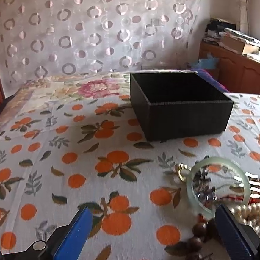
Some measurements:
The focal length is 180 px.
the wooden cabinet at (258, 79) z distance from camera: 1.27 meters
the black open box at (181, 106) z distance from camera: 0.22 meters
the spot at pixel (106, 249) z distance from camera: 0.13 meters
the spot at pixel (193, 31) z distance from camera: 1.94 meters
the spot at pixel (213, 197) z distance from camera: 0.15 meters
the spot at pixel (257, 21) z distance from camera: 1.45 meters
